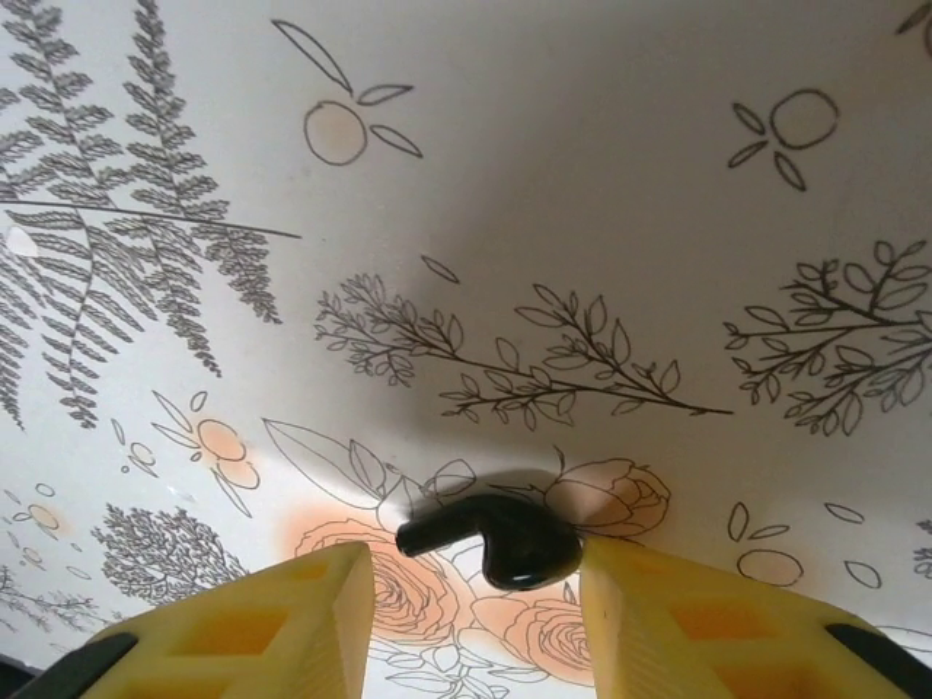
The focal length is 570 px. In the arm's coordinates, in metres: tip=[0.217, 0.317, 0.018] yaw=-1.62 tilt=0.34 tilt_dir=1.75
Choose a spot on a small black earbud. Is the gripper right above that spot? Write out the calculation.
Small black earbud: at (532, 552)
Spot straight below the gripper: (478, 562)
Offset right in the picture ≈ 0.009 m
Offset up in the picture ≈ 0.003 m
Picture right, in the arm's axes = (cos(yaw), sin(yaw)) = (cos(-1.62), sin(-1.62)) = (-0.049, -0.999)
Picture up, in the arm's axes = (-sin(yaw), cos(yaw)) = (0.999, -0.049)
Move = offset right · picture right + offset up · picture up = 0.009 · (-0.049, -0.999) + 0.003 · (0.999, -0.049) = (0.003, -0.009) m
Goal = tip + move = (0.217, 0.317) + (0.003, -0.009) = (0.220, 0.308) m
Distance to move = √(0.003² + (-0.009)²) = 0.009 m
Lined up (within 0.02 m)? 0.009 < 0.02, so yes
